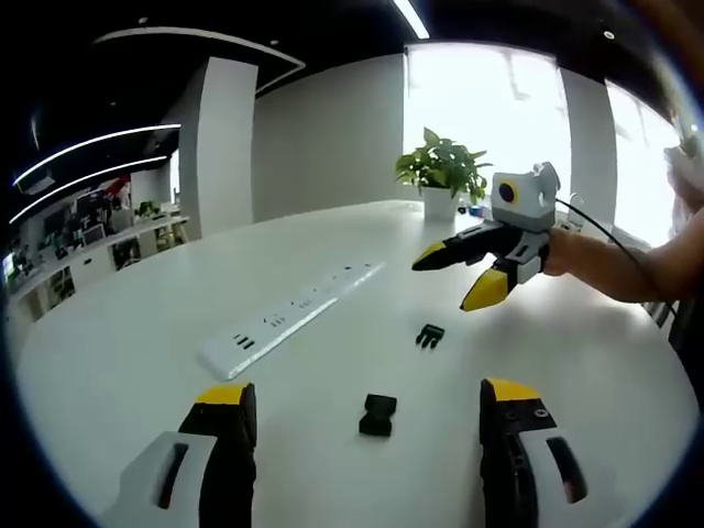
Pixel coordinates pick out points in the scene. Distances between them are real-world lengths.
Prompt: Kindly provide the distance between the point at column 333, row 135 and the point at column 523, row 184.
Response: approximately 2.69 metres

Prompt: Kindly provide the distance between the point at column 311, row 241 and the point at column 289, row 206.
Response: approximately 2.71 metres

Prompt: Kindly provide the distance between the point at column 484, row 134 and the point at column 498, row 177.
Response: approximately 2.25 metres

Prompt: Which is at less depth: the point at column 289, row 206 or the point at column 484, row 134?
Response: the point at column 484, row 134

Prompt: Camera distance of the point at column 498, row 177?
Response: approximately 0.21 metres

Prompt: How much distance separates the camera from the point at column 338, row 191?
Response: approximately 2.56 metres

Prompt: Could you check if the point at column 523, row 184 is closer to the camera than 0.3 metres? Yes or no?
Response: yes

